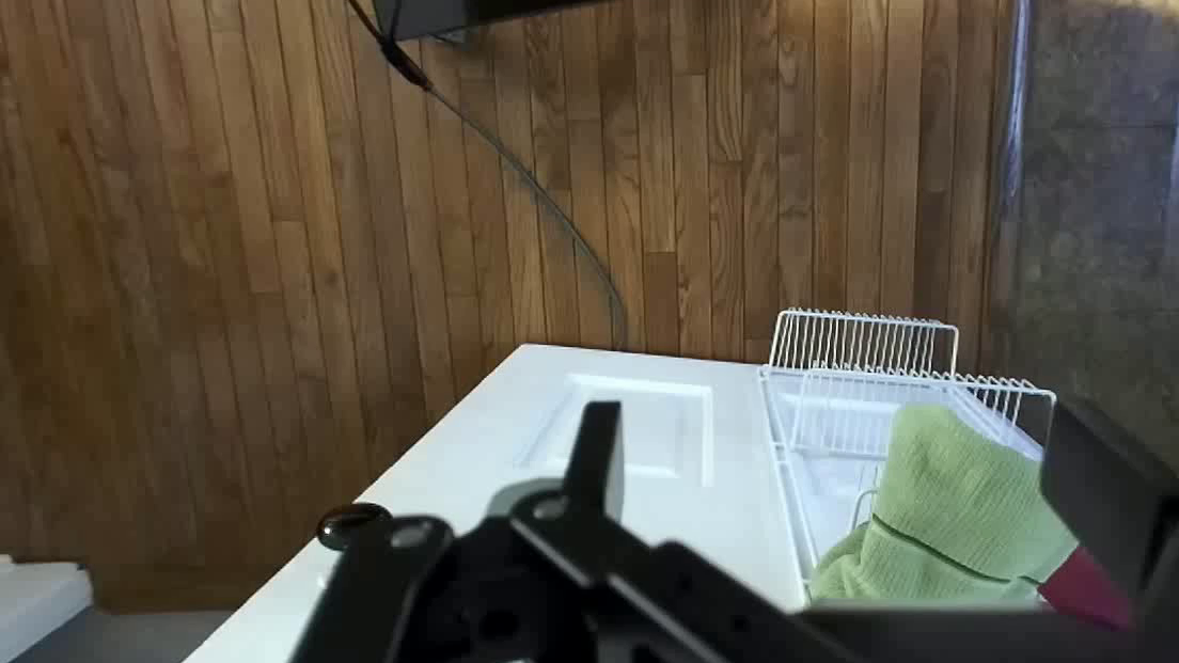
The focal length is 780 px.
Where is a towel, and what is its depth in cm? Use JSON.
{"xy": [961, 542], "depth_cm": 48.3}
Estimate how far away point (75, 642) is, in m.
1.498
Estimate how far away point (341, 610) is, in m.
0.094
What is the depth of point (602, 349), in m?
1.358
